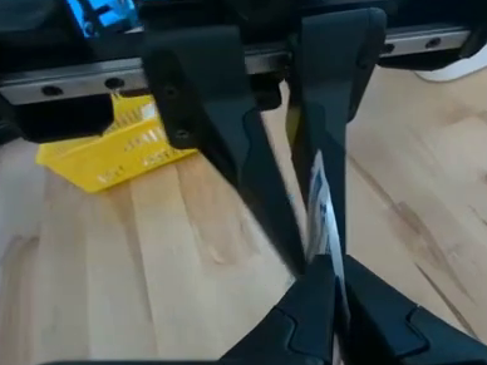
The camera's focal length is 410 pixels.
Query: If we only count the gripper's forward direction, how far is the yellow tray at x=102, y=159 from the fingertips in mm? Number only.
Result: 254
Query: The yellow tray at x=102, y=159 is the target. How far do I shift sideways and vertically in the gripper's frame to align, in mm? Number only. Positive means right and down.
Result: [-188, 31]
